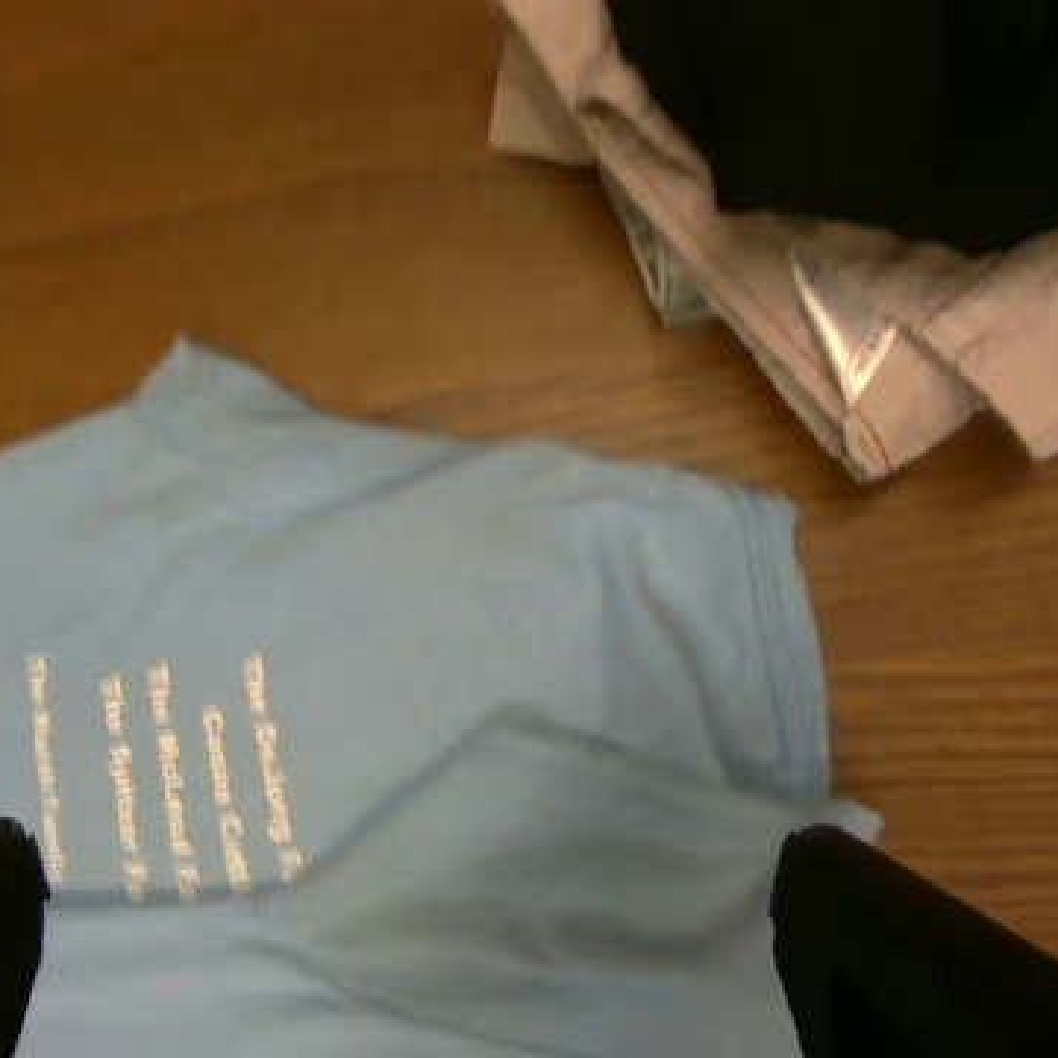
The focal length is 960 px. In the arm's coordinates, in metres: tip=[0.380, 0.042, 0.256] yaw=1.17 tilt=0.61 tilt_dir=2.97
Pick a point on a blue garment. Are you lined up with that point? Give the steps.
Blue garment: at (142, 633)
Spot straight below the gripper: (517, 735)
Error right in the image ≈ -0.149 m
Error up in the image ≈ 0.038 m
Image right, in the arm's axes = (cos(yaw), sin(yaw)) = (cos(1.17), sin(1.17)) = (0.390, 0.921)
Image up, in the arm's axes = (-sin(yaw), cos(yaw)) = (-0.921, 0.390)
Move = error right × image right + error up × image up = -0.149 × (0.390, 0.921) + 0.038 × (-0.921, 0.390) = (-0.093, -0.122) m
Target = tip + move = (0.380, 0.042) + (-0.093, -0.122) = (0.287, -0.080) m
Length of the move = √((-0.093)² + (-0.122)²) = 0.153 m
Lined up (within 0.02 m)? 0.153 ≥ 0.02, so no
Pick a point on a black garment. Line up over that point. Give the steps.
Black garment: at (933, 119)
Spot straight below the gripper: (517, 735)
Error right in the image ≈ 0.110 m
Error up in the image ≈ 0.160 m
Image right, in the arm's axes = (cos(yaw), sin(yaw)) = (cos(1.17), sin(1.17)) = (0.390, 0.921)
Image up, in the arm's axes = (-sin(yaw), cos(yaw)) = (-0.921, 0.390)
Move = error right × image right + error up × image up = 0.110 × (0.390, 0.921) + 0.160 × (-0.921, 0.390) = (-0.104, 0.164) m
Target = tip + move = (0.380, 0.042) + (-0.104, 0.164) = (0.276, 0.206) m
Length of the move = √((-0.104)² + 0.164²) = 0.194 m
Lined up before the move (within 0.02 m)? 0.194 ≥ 0.02, so no
